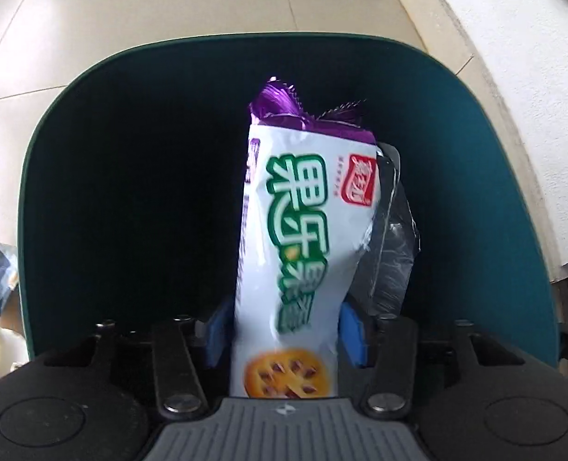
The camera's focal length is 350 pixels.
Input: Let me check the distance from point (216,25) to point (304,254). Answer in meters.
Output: roughly 0.539 m
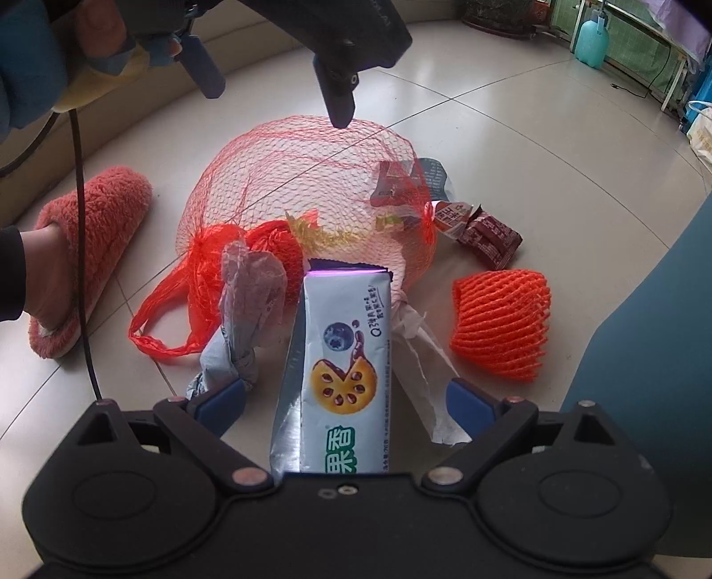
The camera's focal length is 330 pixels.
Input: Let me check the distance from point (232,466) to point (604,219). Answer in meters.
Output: roughly 0.498 m
